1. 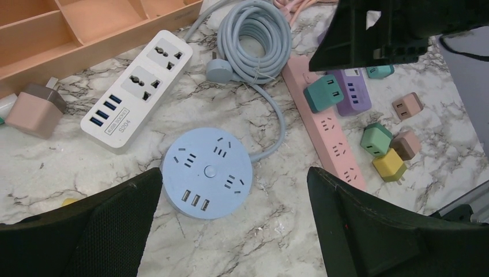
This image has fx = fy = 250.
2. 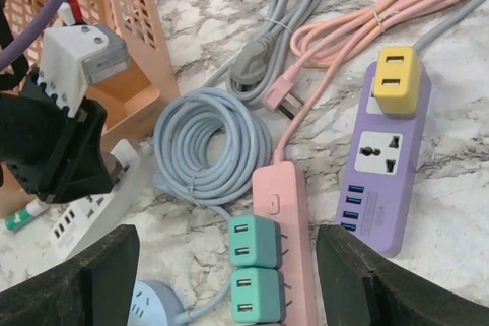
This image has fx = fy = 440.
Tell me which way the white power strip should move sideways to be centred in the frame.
right
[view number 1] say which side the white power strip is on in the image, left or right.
left
